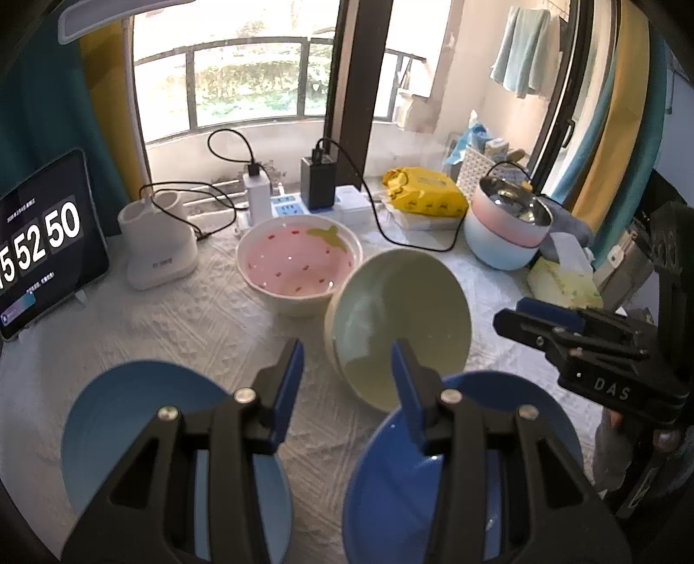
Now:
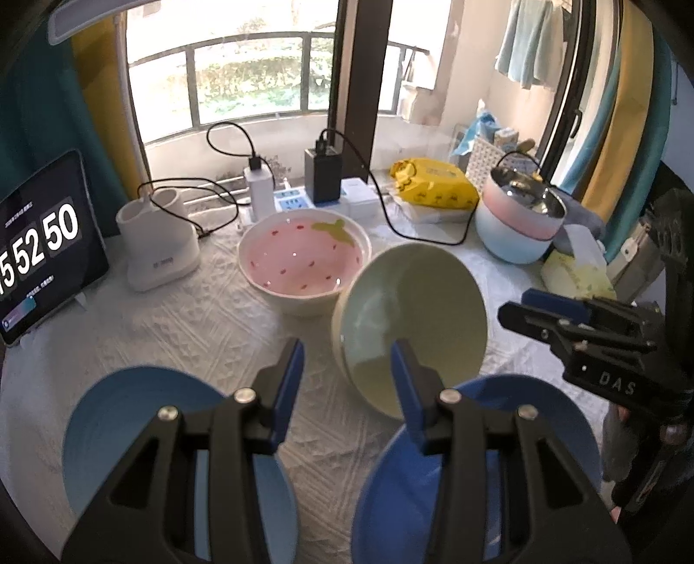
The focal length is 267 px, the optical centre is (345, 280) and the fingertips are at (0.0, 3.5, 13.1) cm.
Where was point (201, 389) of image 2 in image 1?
[197, 382]
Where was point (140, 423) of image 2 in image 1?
[139, 421]
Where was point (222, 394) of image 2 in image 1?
[219, 389]
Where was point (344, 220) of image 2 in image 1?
[338, 226]
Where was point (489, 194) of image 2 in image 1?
[477, 202]
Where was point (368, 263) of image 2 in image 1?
[359, 266]
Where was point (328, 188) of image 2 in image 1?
[323, 196]
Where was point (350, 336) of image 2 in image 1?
[342, 335]
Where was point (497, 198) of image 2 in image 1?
[485, 207]
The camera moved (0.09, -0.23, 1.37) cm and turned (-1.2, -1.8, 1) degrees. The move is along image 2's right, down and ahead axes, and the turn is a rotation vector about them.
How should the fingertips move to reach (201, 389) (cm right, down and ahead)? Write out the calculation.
Same point in image 1: (197, 382)
Lens distortion: significant, but it mostly cancels in the depth
Without the rotation = (197, 382) rotated by (1.2, 1.8, -1) degrees = (211, 376)
Disparity in y = 376 - 389 = -13 px
Pixels from centre = 376 - 280 = 96 px
Depth = (focal length * move down - pixels from centre * move ahead) / disparity = (267 * (-0.23) - 96 * 1.37) / (-13) = (-61.41 - 131.52) / (-13) = -192.93 / (-13) = 14.8 cm
Right of the camera ≈ -9.5 cm
Down from the camera ≈ 7.3 cm
Offset = (right, down, depth) - fingertips = (-9.5, 7.3, 14.8) - (0.0, 3.5, 13.1) = (-9.5, 3.8, 1.7) cm
Between the fingers? no
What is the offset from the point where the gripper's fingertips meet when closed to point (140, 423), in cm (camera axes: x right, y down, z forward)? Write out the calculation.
Same point in image 1: (139, 421)
Lens distortion: too large to triangulate
Depth ≈ 13.9 cm
Right of the camera ≈ -16.1 cm
Down from the camera ≈ 11.3 cm
Offset = (right, down, depth) - fingertips = (-16.1, 11.3, 13.9) - (0.0, 3.5, 13.1) = (-16.1, 7.8, 0.8) cm
Between the fingers? no
